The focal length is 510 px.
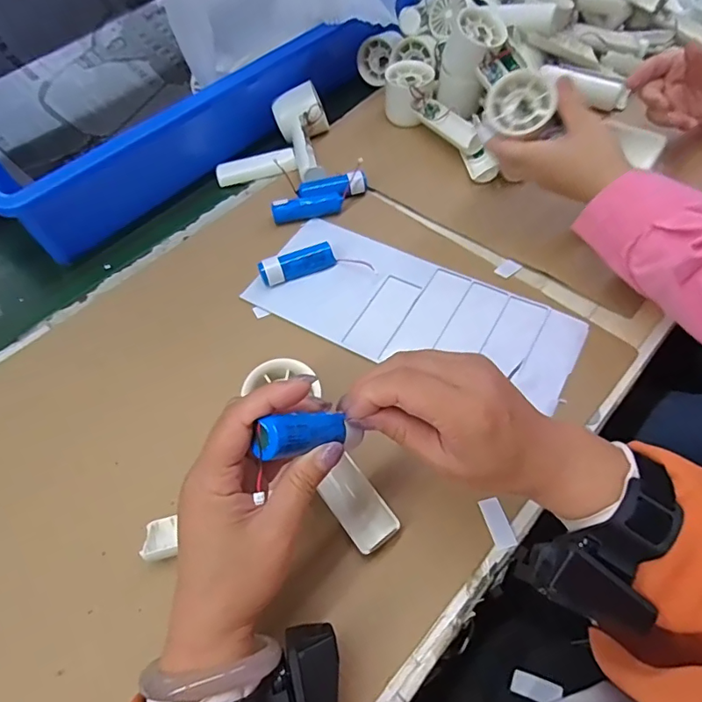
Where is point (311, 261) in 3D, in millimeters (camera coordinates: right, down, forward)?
(-38, -87, 491)

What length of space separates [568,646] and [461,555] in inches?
5.10

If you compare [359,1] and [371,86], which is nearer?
[359,1]

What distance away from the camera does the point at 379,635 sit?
33.1 centimetres

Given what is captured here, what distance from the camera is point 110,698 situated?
1.052 feet

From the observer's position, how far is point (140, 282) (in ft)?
1.68

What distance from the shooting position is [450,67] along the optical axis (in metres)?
0.58

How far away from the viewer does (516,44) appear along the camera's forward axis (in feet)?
1.96

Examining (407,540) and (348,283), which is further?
(348,283)

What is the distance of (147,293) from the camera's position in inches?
19.83

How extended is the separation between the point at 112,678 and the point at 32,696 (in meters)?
0.05

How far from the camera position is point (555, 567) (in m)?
0.29

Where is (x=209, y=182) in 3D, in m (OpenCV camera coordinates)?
(-0.170, -0.203, 0.612)

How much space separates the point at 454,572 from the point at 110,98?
2.290 feet

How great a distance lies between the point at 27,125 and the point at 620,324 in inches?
28.36

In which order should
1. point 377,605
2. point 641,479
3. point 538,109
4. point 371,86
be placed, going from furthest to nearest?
1. point 371,86
2. point 538,109
3. point 377,605
4. point 641,479

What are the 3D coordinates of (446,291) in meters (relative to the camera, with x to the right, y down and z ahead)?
(0.089, -0.055, 0.477)

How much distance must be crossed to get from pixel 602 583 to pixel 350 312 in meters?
0.29

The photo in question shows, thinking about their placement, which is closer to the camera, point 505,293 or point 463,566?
point 463,566

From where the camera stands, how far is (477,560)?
353mm

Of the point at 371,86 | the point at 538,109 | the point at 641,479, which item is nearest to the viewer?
the point at 641,479

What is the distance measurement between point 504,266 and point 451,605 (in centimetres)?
30.8

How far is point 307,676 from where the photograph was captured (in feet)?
0.90
